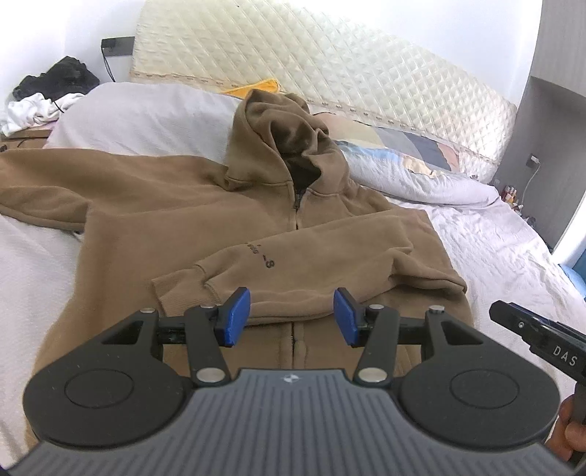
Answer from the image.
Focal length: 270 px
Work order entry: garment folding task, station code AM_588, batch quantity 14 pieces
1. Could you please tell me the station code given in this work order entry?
AM_588
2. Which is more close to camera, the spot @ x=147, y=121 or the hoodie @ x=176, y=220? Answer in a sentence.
Between the hoodie @ x=176, y=220 and the spot @ x=147, y=121, the nearer to the camera turns out to be the hoodie.
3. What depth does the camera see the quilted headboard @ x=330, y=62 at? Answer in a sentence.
From the viewpoint of this photo, the quilted headboard @ x=330, y=62 is 0.892 m away.
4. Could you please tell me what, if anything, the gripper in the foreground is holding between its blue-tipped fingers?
Nothing; its fingers are open
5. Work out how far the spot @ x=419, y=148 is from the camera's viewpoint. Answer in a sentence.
The spot @ x=419, y=148 lies at roughly 0.948 m from the camera.
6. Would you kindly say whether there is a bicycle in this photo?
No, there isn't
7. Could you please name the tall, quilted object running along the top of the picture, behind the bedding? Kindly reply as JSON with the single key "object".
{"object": "headboard"}
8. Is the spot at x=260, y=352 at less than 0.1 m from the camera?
No
